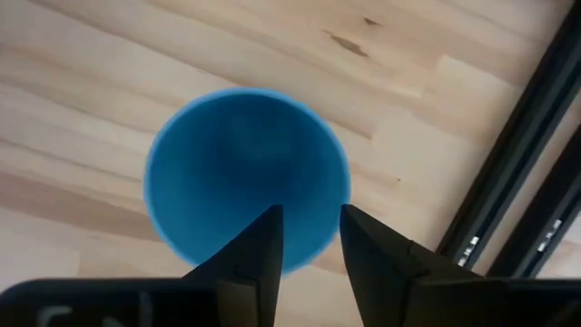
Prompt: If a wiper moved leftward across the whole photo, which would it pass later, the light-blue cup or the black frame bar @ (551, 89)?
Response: the light-blue cup

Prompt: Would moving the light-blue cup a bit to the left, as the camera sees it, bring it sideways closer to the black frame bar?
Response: no

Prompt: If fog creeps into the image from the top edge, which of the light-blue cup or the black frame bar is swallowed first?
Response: the black frame bar

